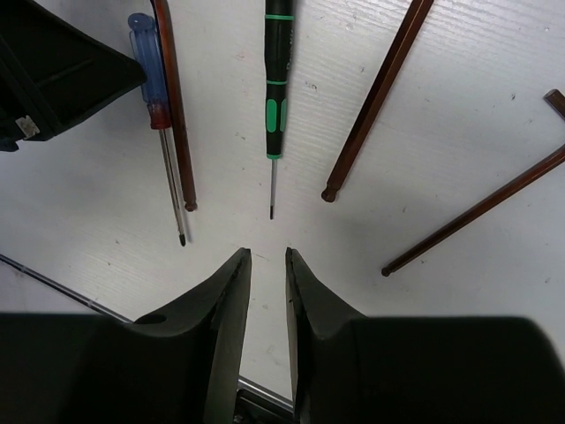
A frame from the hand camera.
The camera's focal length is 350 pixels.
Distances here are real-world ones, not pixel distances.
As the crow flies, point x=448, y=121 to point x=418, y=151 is 24 mm.
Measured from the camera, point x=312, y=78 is 212 mm away.
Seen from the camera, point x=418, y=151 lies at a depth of 211 mm.
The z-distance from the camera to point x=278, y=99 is 213 mm.
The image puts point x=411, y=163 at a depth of 216 mm.
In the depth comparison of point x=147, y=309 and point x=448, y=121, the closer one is point x=448, y=121.
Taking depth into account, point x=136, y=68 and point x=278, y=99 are 98 mm apart.
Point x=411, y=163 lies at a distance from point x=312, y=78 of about 81 mm.
